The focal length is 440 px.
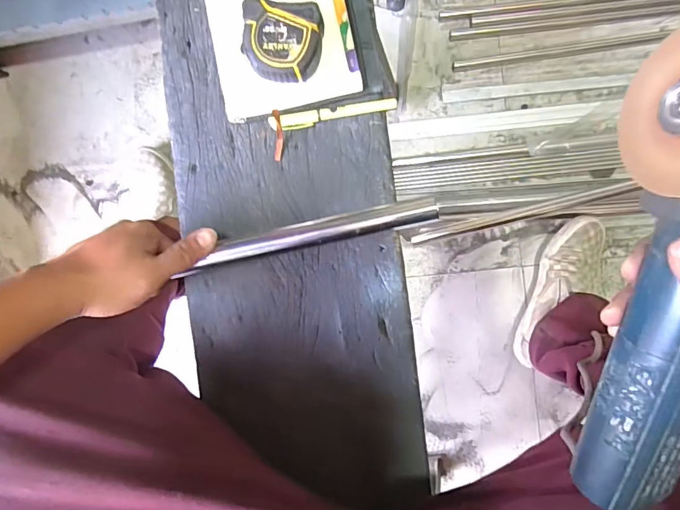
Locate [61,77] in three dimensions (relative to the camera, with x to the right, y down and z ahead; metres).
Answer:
(-0.568, -0.364, 0.919)

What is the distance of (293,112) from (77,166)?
2.179ft

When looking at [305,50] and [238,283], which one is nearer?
[305,50]

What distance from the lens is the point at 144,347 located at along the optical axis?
59.7 cm

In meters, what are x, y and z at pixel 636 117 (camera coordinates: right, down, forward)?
(0.169, -0.078, 0.245)

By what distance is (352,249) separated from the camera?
0.492 metres

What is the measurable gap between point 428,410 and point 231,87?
0.695 m

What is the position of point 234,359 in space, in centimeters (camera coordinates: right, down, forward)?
(-12.0, 11.9, 50.8)

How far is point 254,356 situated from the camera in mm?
506

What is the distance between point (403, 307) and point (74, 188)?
78.4cm

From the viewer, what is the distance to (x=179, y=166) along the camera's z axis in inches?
19.96

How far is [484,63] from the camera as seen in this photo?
85.4 cm

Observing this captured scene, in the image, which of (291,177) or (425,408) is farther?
(425,408)

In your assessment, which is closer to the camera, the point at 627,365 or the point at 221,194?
the point at 627,365

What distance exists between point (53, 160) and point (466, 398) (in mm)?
973

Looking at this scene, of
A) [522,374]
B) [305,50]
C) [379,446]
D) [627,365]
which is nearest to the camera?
[627,365]

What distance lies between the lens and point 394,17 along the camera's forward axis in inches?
33.81

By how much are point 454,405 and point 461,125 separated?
1.829 feet

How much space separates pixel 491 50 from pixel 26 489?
93.8cm

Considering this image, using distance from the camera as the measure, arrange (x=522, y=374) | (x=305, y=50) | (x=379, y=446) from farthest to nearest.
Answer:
(x=522, y=374) > (x=379, y=446) > (x=305, y=50)

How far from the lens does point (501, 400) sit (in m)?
0.862

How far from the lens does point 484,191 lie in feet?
2.830

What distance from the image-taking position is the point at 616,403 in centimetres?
27.6
